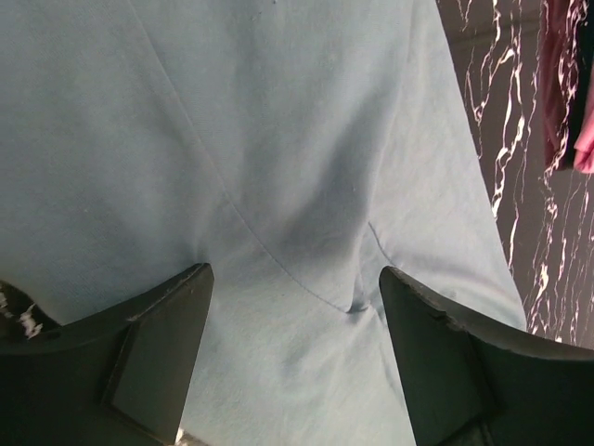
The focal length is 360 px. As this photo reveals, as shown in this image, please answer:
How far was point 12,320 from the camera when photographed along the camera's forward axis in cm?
11.8

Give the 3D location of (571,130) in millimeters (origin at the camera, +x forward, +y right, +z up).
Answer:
(377, 287, 101)

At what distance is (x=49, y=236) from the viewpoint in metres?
0.117

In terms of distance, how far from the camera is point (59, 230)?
0.118 metres

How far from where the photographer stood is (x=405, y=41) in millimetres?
192

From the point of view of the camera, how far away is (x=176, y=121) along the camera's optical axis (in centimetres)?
13.4

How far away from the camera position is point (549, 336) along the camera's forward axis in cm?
45.5

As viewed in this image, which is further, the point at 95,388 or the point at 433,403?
the point at 433,403

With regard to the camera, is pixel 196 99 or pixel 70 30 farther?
pixel 196 99

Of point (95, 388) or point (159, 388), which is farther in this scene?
point (159, 388)

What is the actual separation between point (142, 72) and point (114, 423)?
109 mm

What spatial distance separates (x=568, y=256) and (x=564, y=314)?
0.088 metres

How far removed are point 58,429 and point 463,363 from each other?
3.12 inches

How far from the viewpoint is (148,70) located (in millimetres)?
126

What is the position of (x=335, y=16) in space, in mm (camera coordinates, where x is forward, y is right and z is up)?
(165, 17, 96)

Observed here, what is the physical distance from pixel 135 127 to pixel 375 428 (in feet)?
0.775

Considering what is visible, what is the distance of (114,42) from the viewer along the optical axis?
0.395 feet

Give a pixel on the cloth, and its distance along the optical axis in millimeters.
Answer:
[278,139], 154 millimeters
